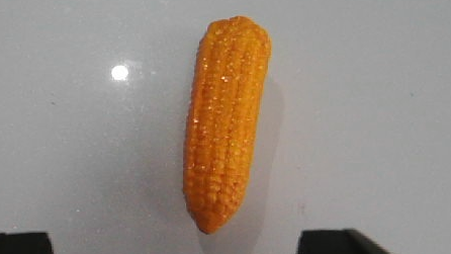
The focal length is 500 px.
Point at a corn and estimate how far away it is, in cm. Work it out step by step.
Pixel: (233, 56)
Opposite edges: (202, 231), (240, 16)
Span in pixels = sqrt((240 - 202)^2 + (231 - 16)^2) = 218 px
True span: about 13.5 cm
Depth = focal length * true span / span in pixels = 500 * 13.5 / 218 = 31.0 cm
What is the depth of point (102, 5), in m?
0.380
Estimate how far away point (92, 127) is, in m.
0.339
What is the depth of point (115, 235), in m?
0.309
